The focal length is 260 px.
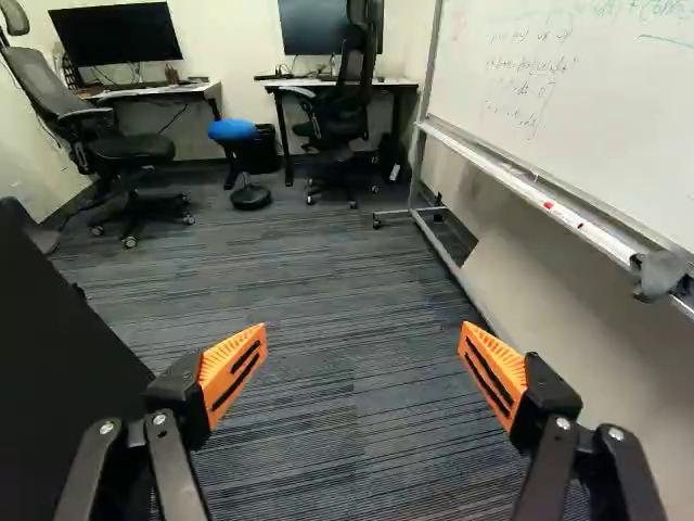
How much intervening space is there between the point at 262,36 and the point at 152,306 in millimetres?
2345

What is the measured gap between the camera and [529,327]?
1039mm

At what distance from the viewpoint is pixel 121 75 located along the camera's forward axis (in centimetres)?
211.9

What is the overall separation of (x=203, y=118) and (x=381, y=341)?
2.730 meters

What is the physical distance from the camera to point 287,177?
249.1 cm

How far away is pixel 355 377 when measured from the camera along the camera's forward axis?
1.040 metres

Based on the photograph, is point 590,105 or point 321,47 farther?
point 321,47

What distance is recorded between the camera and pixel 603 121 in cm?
59.1

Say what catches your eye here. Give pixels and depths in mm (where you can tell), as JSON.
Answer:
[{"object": "dark panel", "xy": [54, 381]}, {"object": "blue stool", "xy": [232, 130], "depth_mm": 1713}]

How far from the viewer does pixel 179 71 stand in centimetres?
219.8

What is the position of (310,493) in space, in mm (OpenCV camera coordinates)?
(-135, 664, 764)

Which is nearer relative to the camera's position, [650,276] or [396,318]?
[650,276]

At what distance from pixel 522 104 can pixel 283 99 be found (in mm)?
2348

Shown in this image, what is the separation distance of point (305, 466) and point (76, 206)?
276.4cm

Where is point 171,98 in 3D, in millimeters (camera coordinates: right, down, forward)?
(-1352, -1280, 1875)

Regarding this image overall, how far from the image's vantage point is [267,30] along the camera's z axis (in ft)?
7.026

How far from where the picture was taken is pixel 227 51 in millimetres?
2178
